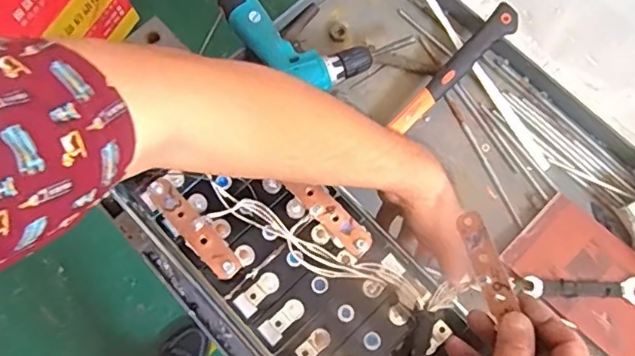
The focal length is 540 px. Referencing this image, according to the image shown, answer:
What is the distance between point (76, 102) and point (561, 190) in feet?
2.33

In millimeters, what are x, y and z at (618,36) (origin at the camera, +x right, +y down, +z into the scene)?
(667, -314, 1223)

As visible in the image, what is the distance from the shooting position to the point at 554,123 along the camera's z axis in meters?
0.83

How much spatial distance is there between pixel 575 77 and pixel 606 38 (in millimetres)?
137

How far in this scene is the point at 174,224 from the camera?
46.1cm

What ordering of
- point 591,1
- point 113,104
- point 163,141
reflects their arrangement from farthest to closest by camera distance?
point 591,1
point 163,141
point 113,104

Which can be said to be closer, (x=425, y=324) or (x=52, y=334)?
(x=425, y=324)

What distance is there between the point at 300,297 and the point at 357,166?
0.13m

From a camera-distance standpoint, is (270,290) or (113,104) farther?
(270,290)

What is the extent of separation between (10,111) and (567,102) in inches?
32.05

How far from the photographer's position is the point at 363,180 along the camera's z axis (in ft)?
1.38

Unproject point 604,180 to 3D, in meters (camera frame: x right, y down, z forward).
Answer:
(0.412, 0.003, 0.794)

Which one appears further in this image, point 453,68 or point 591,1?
point 591,1

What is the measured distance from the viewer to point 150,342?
1365 millimetres

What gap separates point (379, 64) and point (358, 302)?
48.1cm

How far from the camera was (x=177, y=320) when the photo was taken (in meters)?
1.37

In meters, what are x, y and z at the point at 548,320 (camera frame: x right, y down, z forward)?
(0.164, 0.101, 0.392)

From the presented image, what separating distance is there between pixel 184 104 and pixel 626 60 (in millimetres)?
1245

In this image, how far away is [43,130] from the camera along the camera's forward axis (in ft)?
0.73

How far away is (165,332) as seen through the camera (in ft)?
4.47

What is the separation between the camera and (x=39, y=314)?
1402mm

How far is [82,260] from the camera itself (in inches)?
54.93

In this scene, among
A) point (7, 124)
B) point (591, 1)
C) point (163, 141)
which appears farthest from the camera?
point (591, 1)
